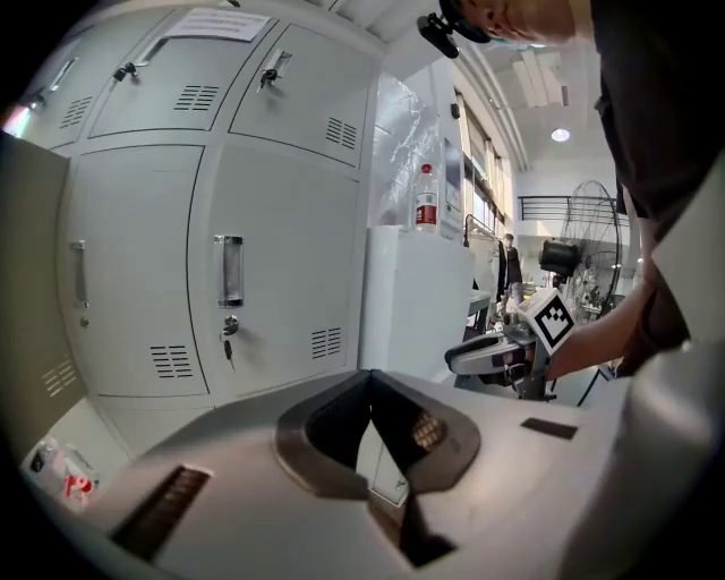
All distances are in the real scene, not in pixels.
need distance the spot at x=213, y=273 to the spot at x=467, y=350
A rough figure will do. Approximately 0.43 m.
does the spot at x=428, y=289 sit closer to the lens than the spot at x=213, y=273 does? No.
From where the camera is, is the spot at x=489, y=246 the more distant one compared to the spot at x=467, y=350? Yes.
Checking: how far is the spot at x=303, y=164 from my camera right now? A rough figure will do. Approximately 0.26 m.
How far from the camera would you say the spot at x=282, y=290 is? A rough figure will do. Approximately 0.28 m.
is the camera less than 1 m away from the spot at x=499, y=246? No.
